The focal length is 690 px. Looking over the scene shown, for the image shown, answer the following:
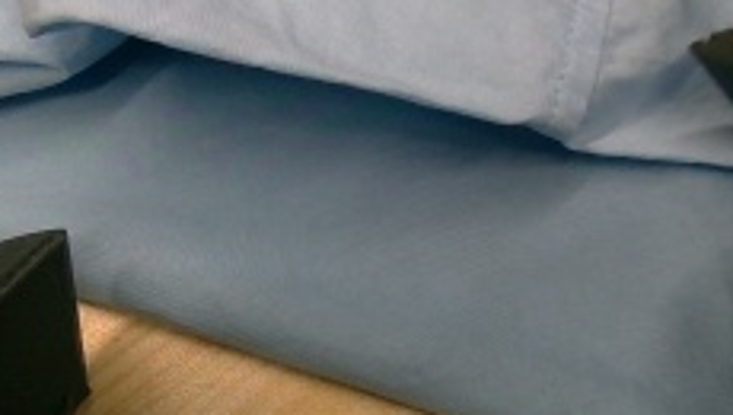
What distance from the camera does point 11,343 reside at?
7.0 centimetres

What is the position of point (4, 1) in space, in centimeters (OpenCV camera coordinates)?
(-5.1, -2.9, 9.6)

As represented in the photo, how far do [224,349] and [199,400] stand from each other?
10 mm

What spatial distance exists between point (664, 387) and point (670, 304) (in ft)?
0.04

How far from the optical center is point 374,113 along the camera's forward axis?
0.336 ft

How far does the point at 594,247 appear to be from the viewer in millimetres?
94

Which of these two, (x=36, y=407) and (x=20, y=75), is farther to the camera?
(x=20, y=75)

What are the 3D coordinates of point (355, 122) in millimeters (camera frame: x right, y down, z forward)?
(-2, -12, 102)

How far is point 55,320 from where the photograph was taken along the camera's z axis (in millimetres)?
79

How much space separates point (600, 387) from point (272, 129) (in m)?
0.06

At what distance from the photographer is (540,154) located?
100 millimetres

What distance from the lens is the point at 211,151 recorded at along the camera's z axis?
99 millimetres

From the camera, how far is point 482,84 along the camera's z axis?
90 millimetres

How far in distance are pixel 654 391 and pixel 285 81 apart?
0.217 feet

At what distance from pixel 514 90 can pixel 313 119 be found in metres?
0.03

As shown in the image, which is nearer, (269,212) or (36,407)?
(36,407)

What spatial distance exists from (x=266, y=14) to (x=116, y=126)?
0.03 m

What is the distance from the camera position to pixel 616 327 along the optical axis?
0.293 feet

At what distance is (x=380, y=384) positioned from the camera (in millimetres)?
88

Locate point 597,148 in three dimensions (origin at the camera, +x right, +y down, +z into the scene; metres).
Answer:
(0.032, -0.008, 0.097)
